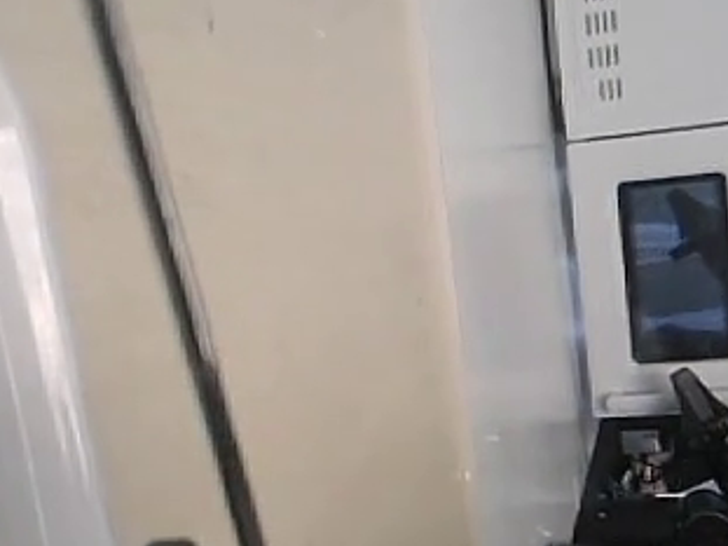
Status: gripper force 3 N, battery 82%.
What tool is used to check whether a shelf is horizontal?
A spirit level
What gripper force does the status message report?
The reported gripper force is 3 N.
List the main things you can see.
Beige surface, dark strip, white casing, dark screen-like panel, black mechanical parts
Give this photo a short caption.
Beige surface beside white equipment
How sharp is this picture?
It is rather soft and blurry, with little fine detail.
Would you say the point @ 153,202 or the point at 616,273 is farther from the camera?
point at 616,273
